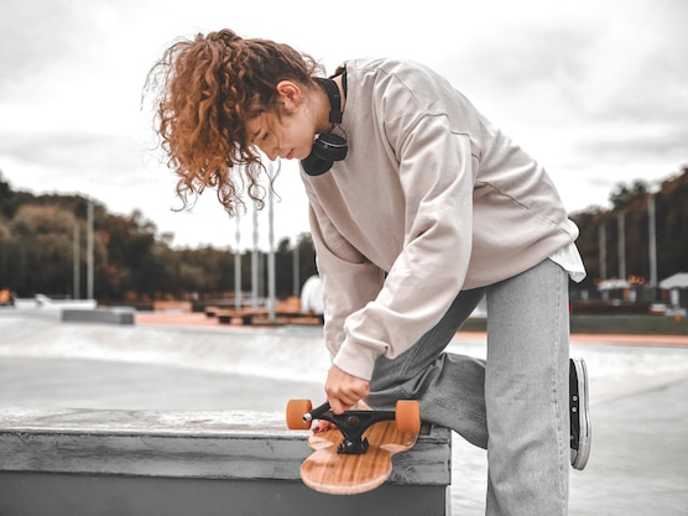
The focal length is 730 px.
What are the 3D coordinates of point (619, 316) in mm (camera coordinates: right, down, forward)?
(11820, 2496, 31052)

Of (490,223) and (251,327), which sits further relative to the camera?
(251,327)

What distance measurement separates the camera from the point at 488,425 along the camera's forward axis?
2.17 meters

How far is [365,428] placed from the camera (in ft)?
6.62

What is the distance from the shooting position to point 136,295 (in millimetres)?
70334

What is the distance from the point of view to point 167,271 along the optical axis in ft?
239

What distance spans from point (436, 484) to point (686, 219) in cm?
4886

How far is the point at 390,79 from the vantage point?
81.0 inches

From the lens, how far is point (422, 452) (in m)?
2.25

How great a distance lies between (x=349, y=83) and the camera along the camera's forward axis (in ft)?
6.96

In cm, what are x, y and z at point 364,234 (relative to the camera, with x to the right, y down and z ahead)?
(6, -7, 229)

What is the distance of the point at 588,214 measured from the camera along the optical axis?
72.6 m

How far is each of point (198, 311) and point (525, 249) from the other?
40549 millimetres

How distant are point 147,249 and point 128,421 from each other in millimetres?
71671

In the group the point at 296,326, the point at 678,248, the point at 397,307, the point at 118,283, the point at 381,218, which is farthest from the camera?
the point at 118,283

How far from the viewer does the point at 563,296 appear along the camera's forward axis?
216 cm

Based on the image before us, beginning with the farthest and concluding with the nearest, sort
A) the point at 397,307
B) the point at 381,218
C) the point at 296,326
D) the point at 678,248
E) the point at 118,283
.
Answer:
the point at 118,283 → the point at 678,248 → the point at 296,326 → the point at 381,218 → the point at 397,307

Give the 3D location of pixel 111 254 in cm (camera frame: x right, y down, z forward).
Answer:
(-2242, -36, 7042)

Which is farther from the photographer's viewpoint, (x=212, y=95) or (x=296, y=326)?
(x=296, y=326)

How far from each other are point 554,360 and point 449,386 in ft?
1.48

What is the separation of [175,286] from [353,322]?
2946 inches

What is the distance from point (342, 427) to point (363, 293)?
0.64m

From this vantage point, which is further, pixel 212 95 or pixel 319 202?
pixel 319 202
